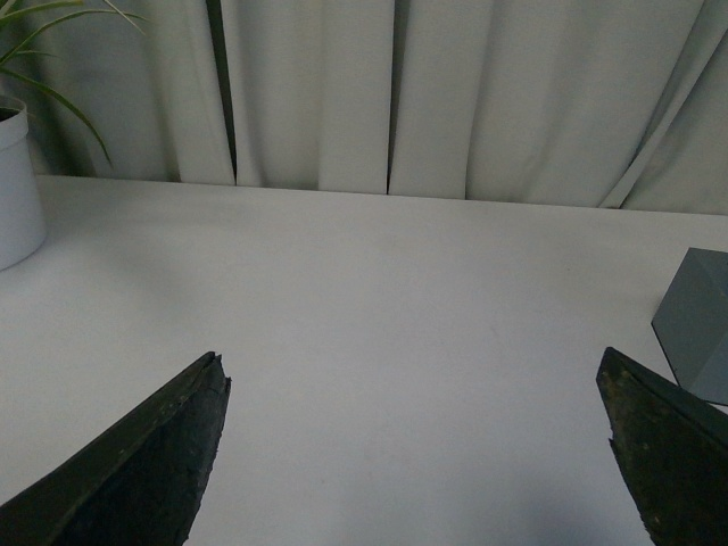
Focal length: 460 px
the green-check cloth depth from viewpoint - Can't see any green-check cloth
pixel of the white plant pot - (17, 188)
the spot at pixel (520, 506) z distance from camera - 28.3 cm
